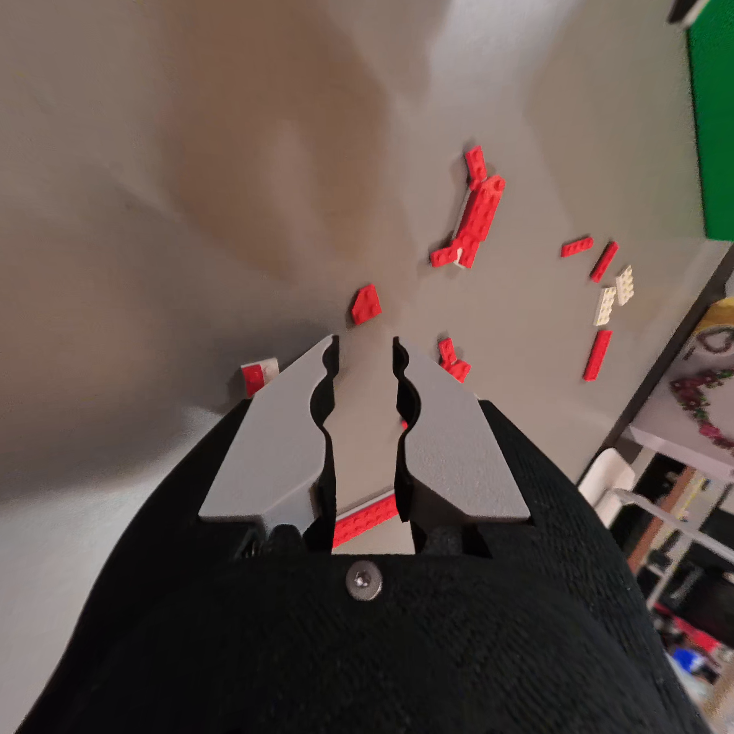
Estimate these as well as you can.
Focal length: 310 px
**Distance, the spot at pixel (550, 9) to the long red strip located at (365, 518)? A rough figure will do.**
about 30 centimeters

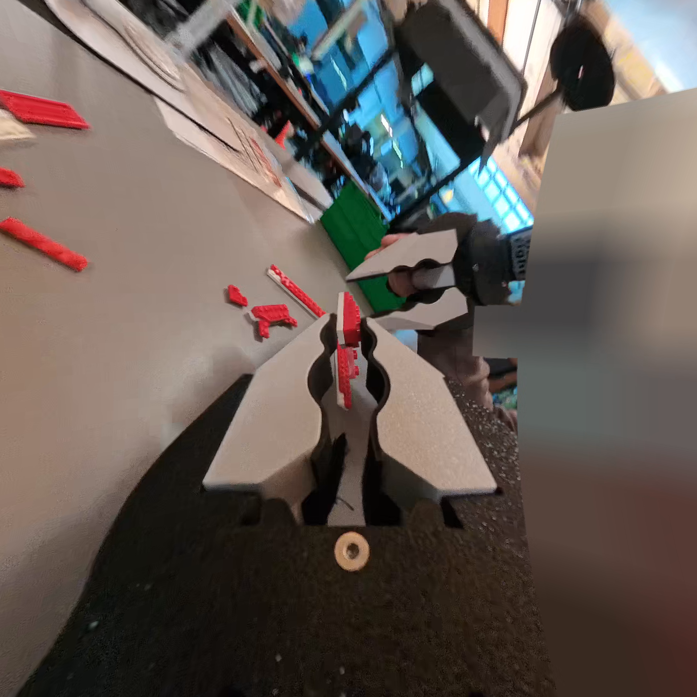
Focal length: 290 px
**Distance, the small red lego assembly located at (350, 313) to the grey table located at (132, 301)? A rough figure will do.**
about 13 centimeters

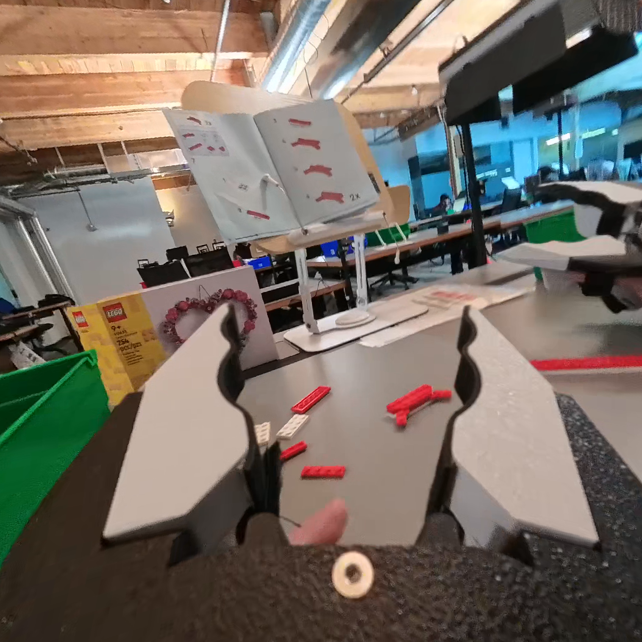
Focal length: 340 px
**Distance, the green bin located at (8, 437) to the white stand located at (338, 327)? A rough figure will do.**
about 44 centimeters

